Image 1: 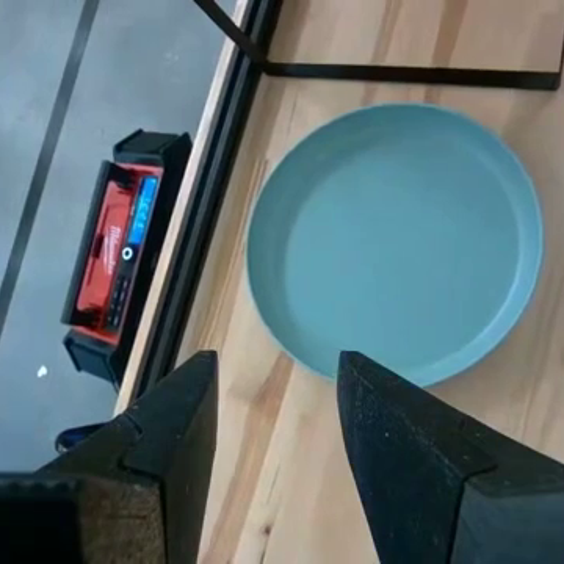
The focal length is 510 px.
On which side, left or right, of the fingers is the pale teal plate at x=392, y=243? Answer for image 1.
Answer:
right
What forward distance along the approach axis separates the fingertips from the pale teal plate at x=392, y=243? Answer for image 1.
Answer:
approx. 23.0 centimeters
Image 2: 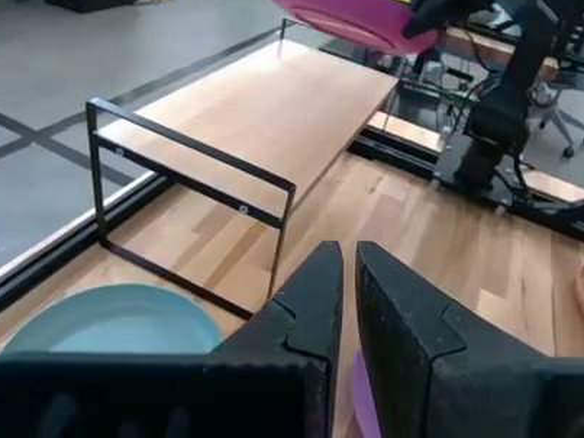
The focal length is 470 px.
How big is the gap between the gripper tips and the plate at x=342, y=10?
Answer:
approx. 36.9 centimeters
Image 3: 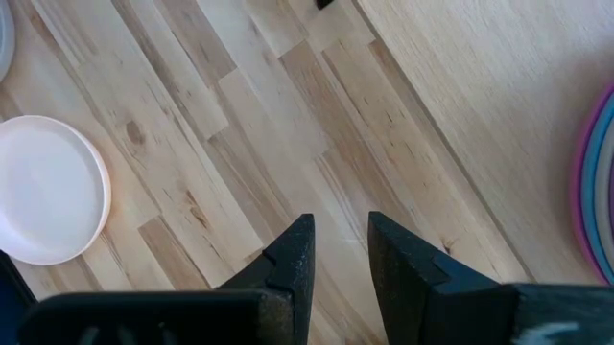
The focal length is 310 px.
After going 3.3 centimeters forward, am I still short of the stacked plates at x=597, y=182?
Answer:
yes
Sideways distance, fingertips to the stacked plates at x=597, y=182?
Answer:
right by 13.0 centimeters
